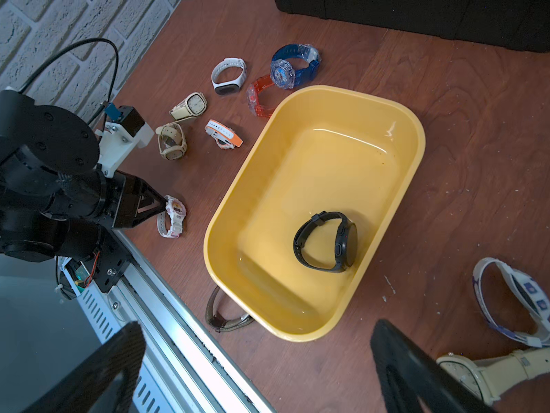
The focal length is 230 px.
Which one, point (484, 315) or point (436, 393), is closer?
point (436, 393)

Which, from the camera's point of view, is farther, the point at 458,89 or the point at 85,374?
the point at 458,89

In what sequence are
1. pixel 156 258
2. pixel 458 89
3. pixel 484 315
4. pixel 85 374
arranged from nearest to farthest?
pixel 85 374, pixel 484 315, pixel 458 89, pixel 156 258

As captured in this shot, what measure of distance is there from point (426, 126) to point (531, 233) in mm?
141

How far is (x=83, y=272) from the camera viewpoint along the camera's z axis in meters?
0.381

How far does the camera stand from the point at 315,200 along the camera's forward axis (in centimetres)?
30.2

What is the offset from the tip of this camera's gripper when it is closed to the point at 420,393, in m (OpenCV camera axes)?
(0.050, 0.004, -0.021)

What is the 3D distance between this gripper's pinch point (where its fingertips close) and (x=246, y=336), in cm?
21.7

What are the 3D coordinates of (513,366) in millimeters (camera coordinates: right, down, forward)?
(190, 119, 199)

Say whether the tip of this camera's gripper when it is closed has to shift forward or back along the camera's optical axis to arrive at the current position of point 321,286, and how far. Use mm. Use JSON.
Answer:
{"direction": "forward", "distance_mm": 177}

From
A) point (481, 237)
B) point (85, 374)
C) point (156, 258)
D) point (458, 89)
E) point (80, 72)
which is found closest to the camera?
point (85, 374)

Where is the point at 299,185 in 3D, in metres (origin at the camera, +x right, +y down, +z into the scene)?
(0.032, -0.027, 0.314)

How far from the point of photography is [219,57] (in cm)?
44.5

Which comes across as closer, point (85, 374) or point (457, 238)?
point (85, 374)

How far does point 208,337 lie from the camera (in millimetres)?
299

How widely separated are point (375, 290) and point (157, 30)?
0.775 m

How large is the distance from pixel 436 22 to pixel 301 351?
0.410 meters

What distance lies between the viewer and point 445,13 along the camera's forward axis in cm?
28.9

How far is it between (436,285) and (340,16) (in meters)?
0.382

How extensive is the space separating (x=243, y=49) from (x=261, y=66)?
6.2cm

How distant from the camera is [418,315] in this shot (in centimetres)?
24.2

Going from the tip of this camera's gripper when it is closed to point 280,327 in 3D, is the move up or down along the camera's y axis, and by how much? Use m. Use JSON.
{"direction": "down", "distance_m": 0.057}

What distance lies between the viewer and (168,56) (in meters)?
0.500

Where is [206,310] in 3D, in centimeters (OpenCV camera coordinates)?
(-8.7, 12.1, 28.4)

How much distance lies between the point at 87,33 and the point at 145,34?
5.57 inches

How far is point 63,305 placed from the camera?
0.378 metres

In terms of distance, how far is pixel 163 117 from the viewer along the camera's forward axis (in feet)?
1.458
